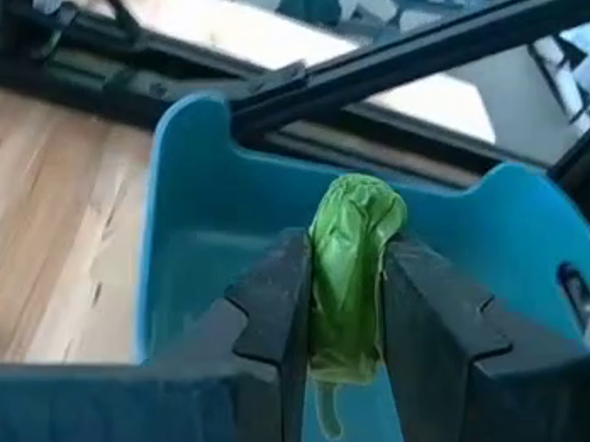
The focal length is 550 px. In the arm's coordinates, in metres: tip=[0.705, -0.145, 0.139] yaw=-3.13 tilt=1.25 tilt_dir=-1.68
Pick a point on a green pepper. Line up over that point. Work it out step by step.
Green pepper: pixel (353, 266)
Going straight down, the gripper lands at: (345, 256)
Offset right in the image ≈ -0.003 m
Offset up in the image ≈ -0.010 m
Image right, in the arm's axes = (cos(yaw), sin(yaw)) = (cos(-3.13), sin(-3.13)) = (-1.000, -0.012)
Image up, in the arm's axes = (-sin(yaw), cos(yaw)) = (0.012, -1.000)
Move = offset right * image right + offset up * image up = -0.003 * (-1.000, -0.012) + (-0.010) * (0.012, -1.000) = (0.003, 0.010) m
New position = tip + move = (0.705, -0.145) + (0.003, 0.010) = (0.708, -0.135) m
Length of the move = sqrt(0.003^2 + 0.010^2) = 0.010 m
Lined up to begin with (within 0.02 m)? 0.010 < 0.02, so yes
